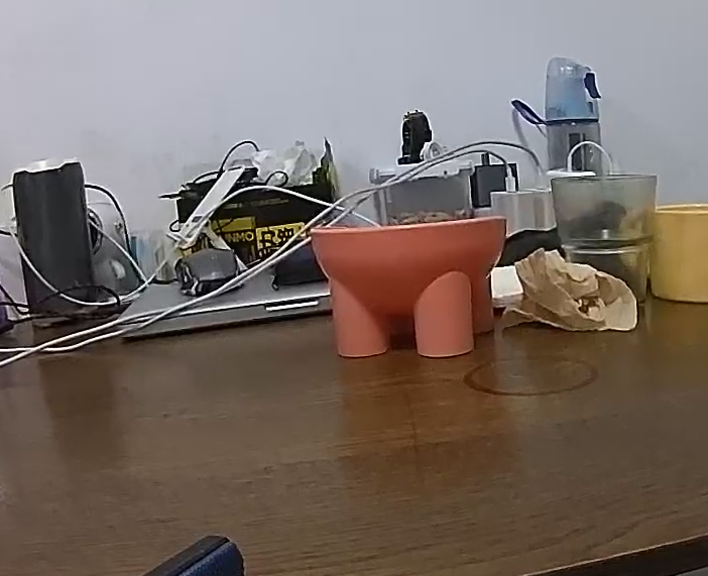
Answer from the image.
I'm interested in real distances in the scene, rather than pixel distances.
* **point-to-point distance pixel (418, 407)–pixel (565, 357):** 11.7 centimeters
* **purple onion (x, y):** Not in this picture
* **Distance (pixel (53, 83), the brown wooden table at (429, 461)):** 84.9 centimeters
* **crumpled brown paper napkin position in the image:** (575, 297)
